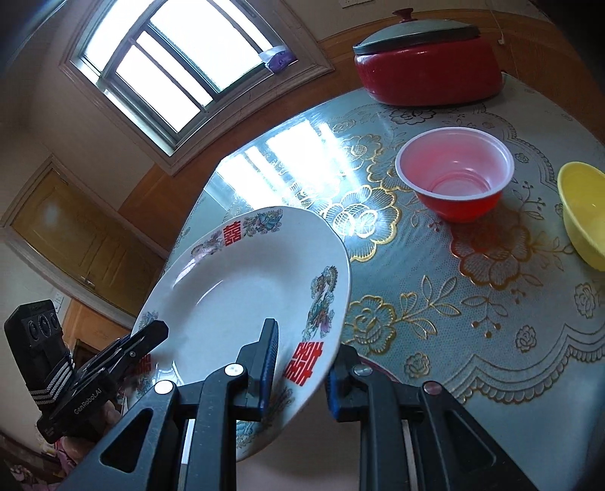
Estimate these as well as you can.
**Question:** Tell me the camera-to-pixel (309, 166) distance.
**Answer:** 39.7 centimetres

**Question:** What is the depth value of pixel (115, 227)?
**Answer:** 200.8 centimetres

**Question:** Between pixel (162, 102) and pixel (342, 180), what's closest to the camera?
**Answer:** pixel (342, 180)

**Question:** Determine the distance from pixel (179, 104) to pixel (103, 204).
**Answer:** 152.4 centimetres

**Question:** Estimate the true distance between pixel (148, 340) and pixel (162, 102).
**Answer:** 181.8 centimetres

